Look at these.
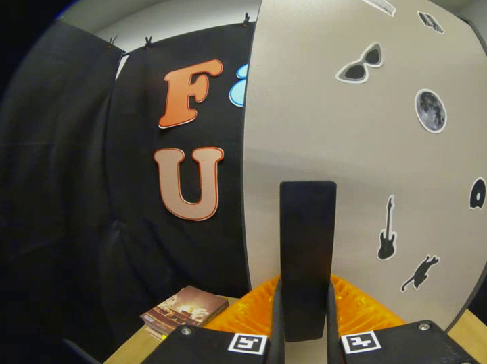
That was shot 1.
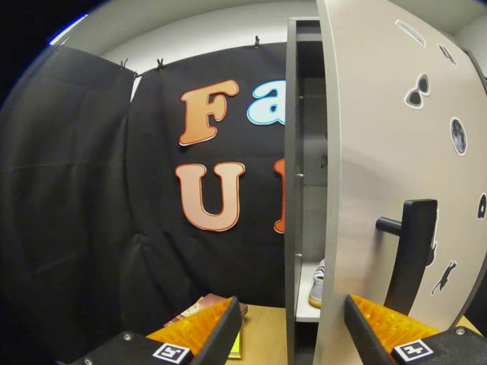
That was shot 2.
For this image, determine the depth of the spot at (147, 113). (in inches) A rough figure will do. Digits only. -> 37
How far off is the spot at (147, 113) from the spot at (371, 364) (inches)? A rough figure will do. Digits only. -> 45
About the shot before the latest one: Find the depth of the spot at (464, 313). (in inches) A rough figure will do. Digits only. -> 12
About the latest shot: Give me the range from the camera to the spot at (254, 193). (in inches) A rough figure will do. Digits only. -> 30
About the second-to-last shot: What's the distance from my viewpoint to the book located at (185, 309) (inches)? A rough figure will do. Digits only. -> 21
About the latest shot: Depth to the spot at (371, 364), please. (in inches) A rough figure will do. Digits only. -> 2
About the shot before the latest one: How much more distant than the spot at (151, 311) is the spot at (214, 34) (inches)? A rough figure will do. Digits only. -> 10
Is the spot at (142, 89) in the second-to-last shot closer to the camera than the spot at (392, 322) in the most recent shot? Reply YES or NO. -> NO
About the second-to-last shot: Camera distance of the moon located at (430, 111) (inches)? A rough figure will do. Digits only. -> 5
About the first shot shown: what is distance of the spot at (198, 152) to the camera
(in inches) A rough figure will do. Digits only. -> 29
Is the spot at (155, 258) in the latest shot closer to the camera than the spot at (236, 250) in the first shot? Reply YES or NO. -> NO
